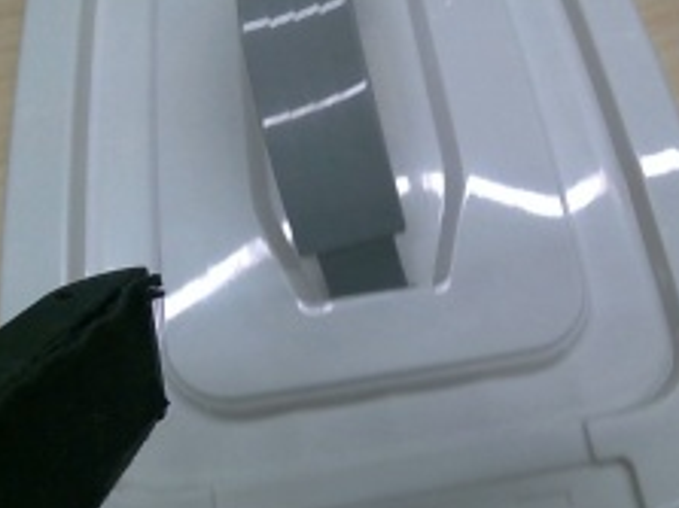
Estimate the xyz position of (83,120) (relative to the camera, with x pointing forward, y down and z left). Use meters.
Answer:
(0.192, -0.037, 0.070)

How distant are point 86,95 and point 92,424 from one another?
143 mm

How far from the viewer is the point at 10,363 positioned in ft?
0.224

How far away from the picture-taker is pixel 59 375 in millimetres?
71

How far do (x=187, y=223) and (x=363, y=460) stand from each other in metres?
0.076

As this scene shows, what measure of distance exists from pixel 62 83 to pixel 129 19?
3.0 centimetres

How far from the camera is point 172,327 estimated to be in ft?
0.507

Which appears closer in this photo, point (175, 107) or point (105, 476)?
point (105, 476)

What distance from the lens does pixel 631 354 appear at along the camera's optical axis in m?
0.145

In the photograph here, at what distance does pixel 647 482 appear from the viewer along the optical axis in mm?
129

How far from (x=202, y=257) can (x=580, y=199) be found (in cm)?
9.6

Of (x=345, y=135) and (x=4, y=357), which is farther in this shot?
(x=345, y=135)

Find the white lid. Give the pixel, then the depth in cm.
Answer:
[385,290], 15.3 cm

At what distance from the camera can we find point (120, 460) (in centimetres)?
8.0

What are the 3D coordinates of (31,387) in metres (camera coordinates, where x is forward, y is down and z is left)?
(0.067, 0.013, 0.029)

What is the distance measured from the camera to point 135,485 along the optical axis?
0.467 feet

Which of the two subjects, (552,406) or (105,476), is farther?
(552,406)

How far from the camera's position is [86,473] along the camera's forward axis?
0.244 feet
